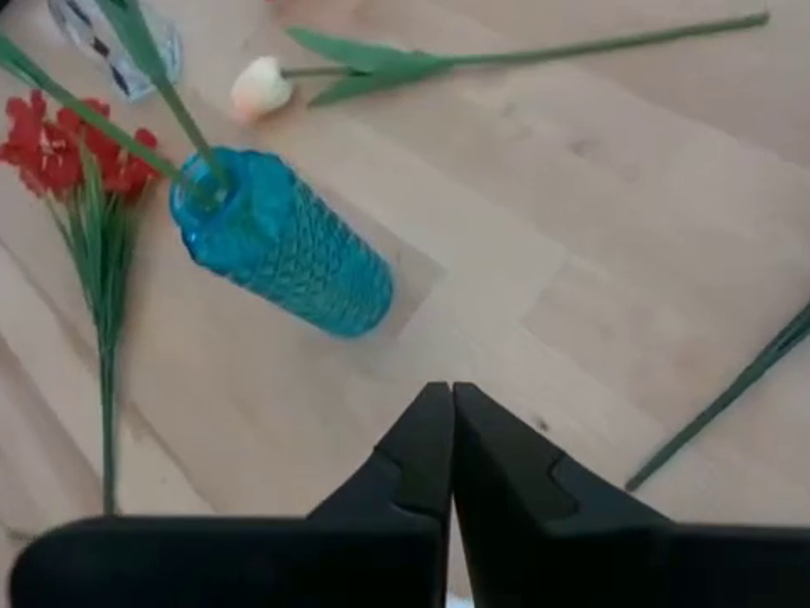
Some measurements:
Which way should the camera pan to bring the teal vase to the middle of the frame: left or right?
left
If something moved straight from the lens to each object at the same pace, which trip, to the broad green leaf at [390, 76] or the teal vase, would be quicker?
the teal vase
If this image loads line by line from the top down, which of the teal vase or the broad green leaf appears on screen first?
the broad green leaf
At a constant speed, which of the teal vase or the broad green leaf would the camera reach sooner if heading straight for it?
the teal vase
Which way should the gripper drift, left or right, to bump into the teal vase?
left
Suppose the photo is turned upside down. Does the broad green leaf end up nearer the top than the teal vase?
no
